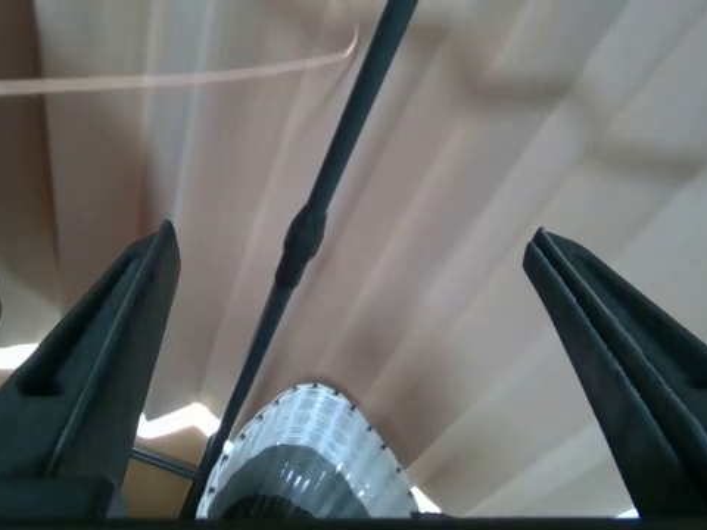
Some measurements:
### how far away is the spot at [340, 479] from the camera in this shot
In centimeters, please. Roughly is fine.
80 centimeters

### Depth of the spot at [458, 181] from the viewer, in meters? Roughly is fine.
0.62 meters

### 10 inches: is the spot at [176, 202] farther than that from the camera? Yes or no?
yes

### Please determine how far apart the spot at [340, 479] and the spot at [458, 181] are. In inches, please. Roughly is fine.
21 inches

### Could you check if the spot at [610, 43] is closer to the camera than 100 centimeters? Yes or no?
yes

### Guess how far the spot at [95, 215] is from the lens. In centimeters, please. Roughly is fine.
69 centimeters

